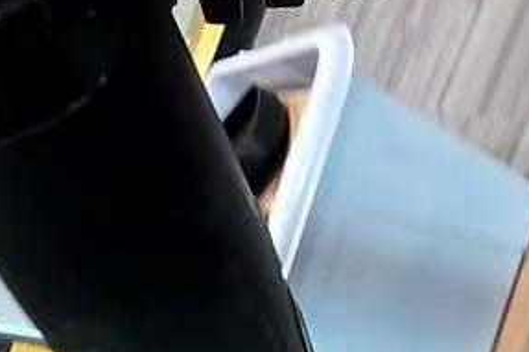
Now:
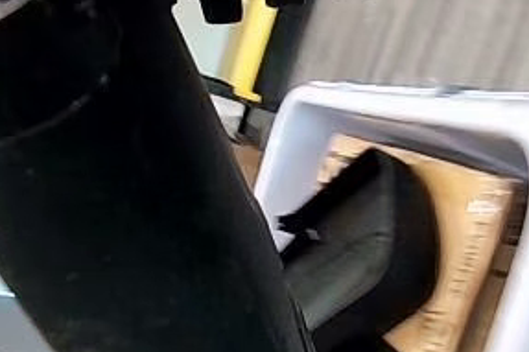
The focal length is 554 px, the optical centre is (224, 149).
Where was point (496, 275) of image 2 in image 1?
hidden
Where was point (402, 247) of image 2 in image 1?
[264, 140]
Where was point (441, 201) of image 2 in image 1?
[291, 115]
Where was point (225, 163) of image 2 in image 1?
on the gripper
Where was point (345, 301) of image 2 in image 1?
hidden
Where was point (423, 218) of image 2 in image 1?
[279, 124]
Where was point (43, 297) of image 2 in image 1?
on the gripper
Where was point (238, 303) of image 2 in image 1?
on the gripper
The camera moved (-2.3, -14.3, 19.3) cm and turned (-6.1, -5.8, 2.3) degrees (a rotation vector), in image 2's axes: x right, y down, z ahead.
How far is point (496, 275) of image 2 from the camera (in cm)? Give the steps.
In image 1: hidden, so can't triangulate
Estimated depth ~ 34.1 cm
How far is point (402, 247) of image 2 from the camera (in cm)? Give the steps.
In image 1: (264, 140)
Lens distortion: small
Without the rotation = (264, 140) rotated by (6.1, 5.8, -2.3) degrees = (320, 77)
Shift in y = 77 - 247 = -170 px
Pixels from centre = 77 - 149 = -72 px
Depth = (focal length * move down - pixels from centre * move ahead) / shift = (554 * (-14.3) - (-72) * 19.3) / (-170) = (-7922.2 - (-1389.6)) / (-170) = -6532.6 / (-170) = 38.4 cm
